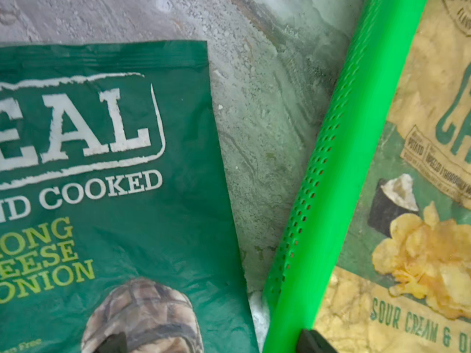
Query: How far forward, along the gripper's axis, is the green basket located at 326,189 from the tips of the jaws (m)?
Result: The remaining forward travel before the fingers are even with the green basket located at 326,189 is 0.029 meters.
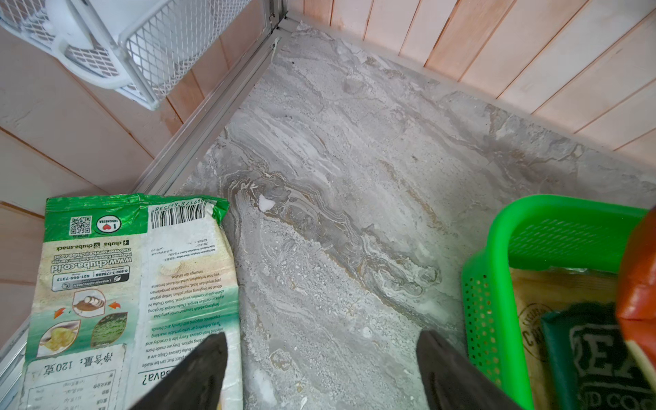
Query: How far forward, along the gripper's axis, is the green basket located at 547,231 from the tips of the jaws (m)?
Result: The remaining forward travel before the fingers are even with the green basket located at 547,231 is 0.129 meters.
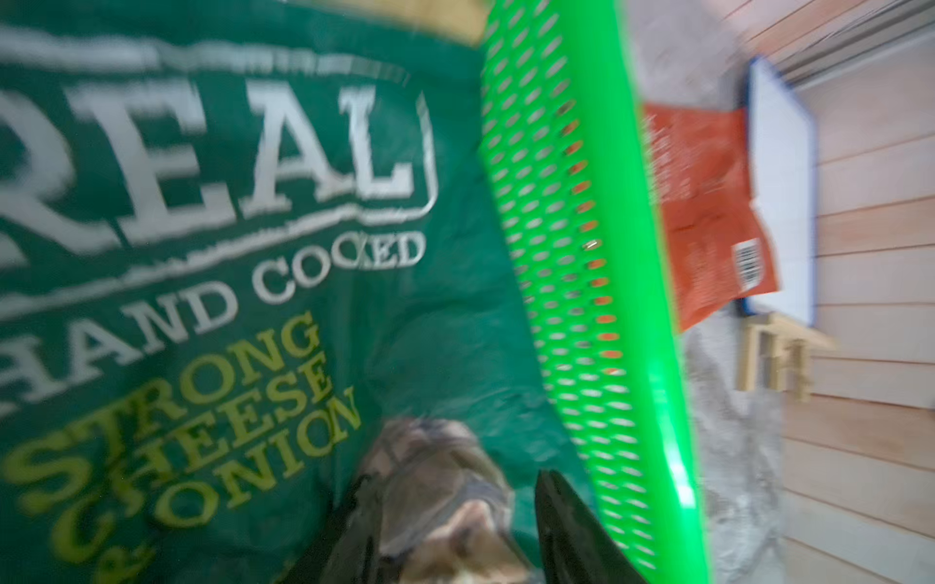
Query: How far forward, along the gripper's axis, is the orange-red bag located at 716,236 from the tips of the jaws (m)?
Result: The remaining forward travel before the fingers are even with the orange-red bag located at 716,236 is 0.235 meters.
